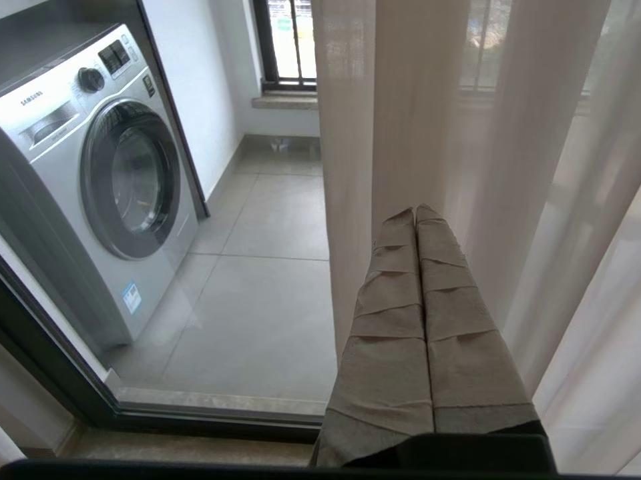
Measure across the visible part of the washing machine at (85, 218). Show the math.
Actual span: about 86.1 cm
Opposite edges: (24, 34), (126, 343)
Span in the image = sqrt((126 - 24)^2 + (343 - 34)^2) = 325 px
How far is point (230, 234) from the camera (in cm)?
165.0
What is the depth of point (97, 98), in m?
1.067
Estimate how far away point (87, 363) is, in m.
1.049
